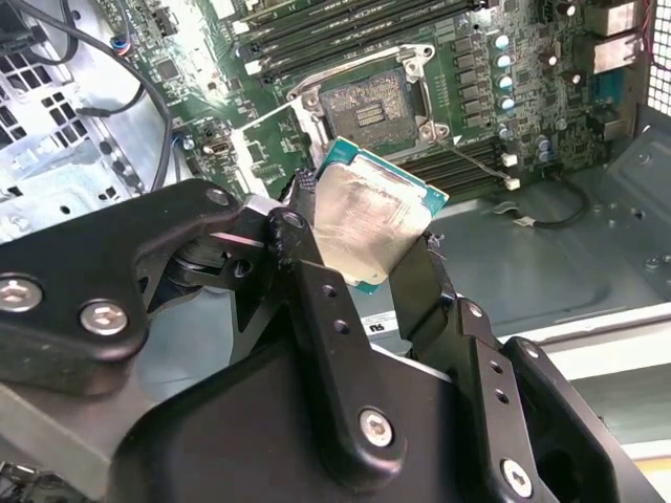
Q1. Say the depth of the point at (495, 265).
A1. Approximately 0.272 m

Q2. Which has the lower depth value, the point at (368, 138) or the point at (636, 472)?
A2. The point at (636, 472)

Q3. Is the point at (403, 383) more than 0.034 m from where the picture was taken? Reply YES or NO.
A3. YES

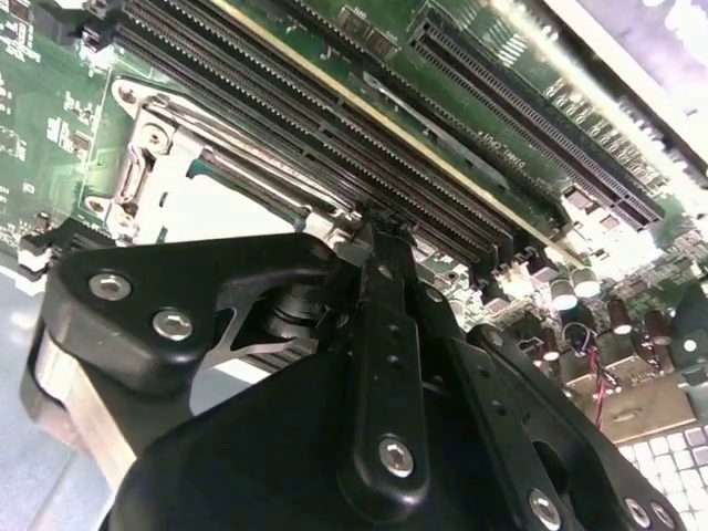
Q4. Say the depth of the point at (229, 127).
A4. Approximately 0.135 m

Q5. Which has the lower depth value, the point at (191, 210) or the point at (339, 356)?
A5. The point at (339, 356)

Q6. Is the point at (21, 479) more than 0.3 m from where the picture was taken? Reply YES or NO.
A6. NO

